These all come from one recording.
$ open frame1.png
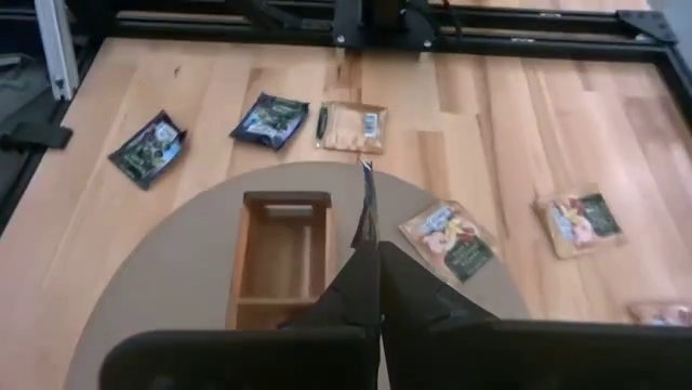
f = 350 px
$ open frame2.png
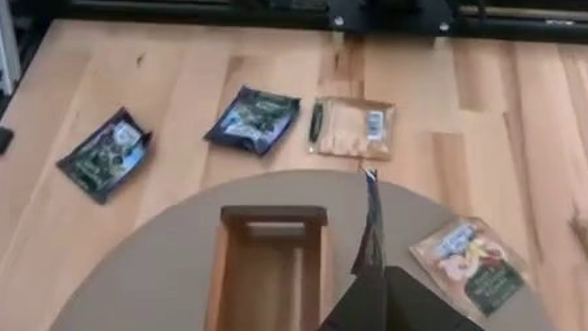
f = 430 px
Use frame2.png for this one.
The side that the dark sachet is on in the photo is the left.
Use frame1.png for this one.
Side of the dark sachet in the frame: left.
